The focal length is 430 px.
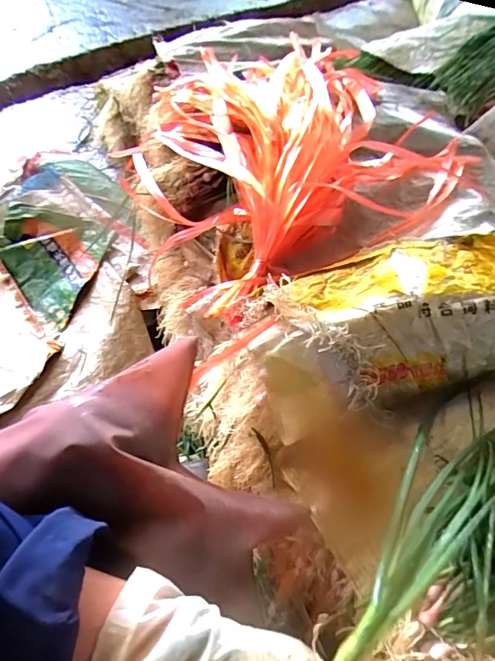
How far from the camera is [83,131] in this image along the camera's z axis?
4.487 feet

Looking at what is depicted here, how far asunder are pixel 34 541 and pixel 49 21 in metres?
2.18

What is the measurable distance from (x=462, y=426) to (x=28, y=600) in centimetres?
48.3

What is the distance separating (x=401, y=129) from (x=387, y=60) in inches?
25.36

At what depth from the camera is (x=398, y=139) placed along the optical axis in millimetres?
888

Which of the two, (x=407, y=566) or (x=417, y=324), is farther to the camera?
(x=417, y=324)

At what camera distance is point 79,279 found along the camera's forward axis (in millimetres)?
938

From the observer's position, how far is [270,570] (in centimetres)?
57.0

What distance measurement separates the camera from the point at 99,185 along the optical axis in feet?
3.70

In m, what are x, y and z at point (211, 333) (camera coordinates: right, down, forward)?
(-0.060, 0.004, 0.735)

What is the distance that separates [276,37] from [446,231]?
0.95m

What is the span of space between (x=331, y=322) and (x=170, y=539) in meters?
0.28

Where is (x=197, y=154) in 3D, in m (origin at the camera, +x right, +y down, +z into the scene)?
(-0.090, -0.313, 0.774)

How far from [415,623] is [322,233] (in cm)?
51.3

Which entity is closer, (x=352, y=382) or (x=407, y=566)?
(x=407, y=566)

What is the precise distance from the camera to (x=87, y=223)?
97.7 cm

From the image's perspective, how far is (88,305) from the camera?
91.4 centimetres

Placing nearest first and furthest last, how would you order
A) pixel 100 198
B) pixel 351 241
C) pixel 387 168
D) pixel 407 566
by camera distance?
pixel 407 566
pixel 351 241
pixel 387 168
pixel 100 198

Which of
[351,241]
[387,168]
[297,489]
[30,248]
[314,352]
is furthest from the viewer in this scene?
[30,248]

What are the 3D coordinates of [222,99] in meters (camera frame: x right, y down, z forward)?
(-0.049, -0.448, 0.846)

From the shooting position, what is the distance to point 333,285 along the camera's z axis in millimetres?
598

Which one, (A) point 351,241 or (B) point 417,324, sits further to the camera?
(A) point 351,241

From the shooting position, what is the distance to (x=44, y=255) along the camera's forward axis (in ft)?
3.23
